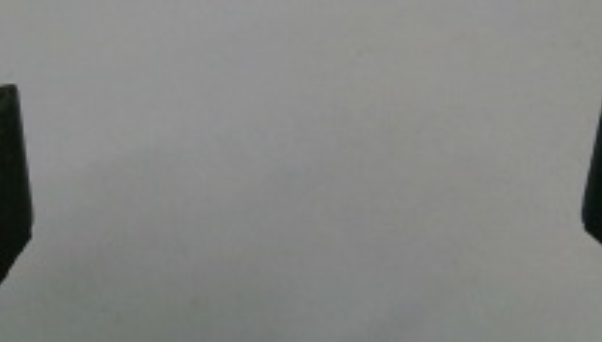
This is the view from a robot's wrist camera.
> What distance separates the spot at [305, 149] from the camera?
About 7.0in
> Which of the spot at [143, 340] and the spot at [94, 123] is at the greater distance from the camera?
The spot at [94, 123]
> Give the 3D distance separating the spot at [94, 123] and the spot at [305, 149].
About 2.3in
> Camera distance of the spot at [311, 143]?
About 7.1in
> what is distance of the spot at [583, 270] to the camera
About 6.9in
> Length of the straight line joining the spot at [583, 270] and the spot at [143, 340]?
About 4.6in
